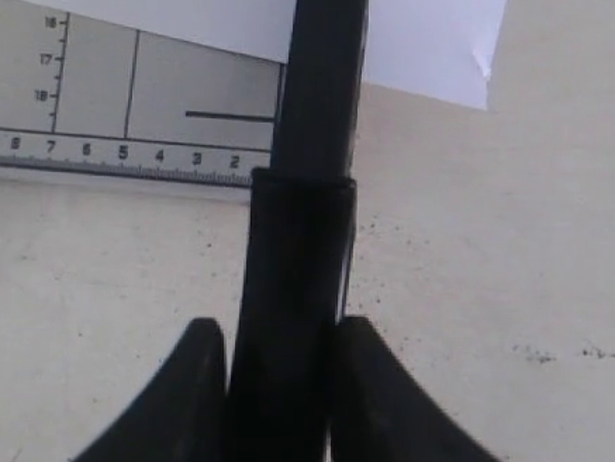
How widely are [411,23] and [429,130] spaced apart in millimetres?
31

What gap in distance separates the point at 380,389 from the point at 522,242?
116 mm

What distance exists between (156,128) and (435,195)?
81 millimetres

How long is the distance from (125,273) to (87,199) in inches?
1.04

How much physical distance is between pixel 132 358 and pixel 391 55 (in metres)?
0.117

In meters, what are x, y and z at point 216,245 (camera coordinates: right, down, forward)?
(-0.027, 0.004, 0.208)

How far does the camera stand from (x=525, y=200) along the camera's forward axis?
0.644ft

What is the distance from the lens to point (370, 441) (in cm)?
8.7

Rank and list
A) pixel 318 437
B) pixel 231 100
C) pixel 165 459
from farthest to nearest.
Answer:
pixel 231 100, pixel 318 437, pixel 165 459

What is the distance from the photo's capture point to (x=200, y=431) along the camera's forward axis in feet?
0.297

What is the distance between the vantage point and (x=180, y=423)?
0.277ft

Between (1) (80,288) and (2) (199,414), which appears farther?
(1) (80,288)

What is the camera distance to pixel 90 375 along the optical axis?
21.2cm

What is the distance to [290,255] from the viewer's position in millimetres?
109

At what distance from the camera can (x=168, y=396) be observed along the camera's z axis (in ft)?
0.296

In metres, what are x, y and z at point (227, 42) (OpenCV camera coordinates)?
(-0.020, -0.046, 0.167)

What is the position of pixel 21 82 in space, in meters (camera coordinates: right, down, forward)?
(-0.074, -0.038, 0.176)

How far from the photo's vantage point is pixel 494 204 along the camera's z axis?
0.197m

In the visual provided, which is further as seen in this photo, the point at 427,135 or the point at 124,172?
the point at 427,135

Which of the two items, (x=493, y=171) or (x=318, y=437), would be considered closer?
(x=318, y=437)

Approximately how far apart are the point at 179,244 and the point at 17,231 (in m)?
0.053

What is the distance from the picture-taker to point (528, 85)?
7.75 inches

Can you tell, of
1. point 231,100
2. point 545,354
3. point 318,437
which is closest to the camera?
point 318,437
